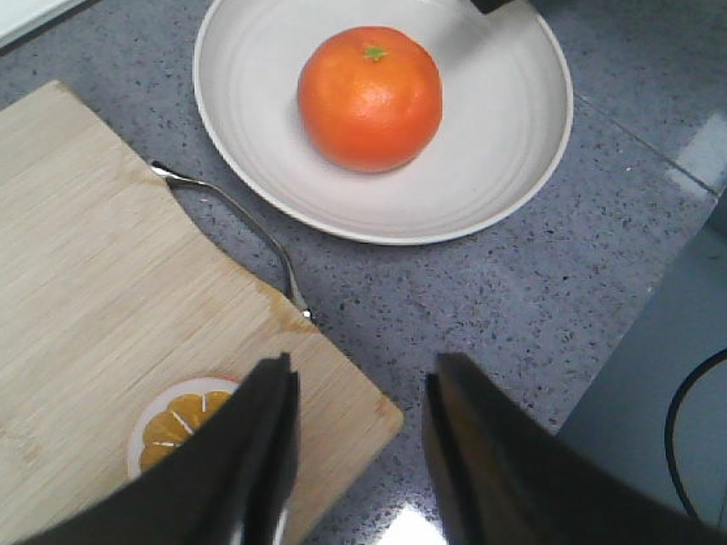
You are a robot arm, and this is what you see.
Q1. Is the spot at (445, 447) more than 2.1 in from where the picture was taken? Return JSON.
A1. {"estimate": true}

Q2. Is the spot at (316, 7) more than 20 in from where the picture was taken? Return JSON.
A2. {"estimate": false}

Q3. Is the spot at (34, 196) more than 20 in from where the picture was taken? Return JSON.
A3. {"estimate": false}

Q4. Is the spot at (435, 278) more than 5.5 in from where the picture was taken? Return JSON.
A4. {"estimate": true}

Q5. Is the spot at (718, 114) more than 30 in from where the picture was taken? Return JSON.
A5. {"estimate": false}

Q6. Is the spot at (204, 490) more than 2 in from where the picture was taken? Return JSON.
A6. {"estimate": true}

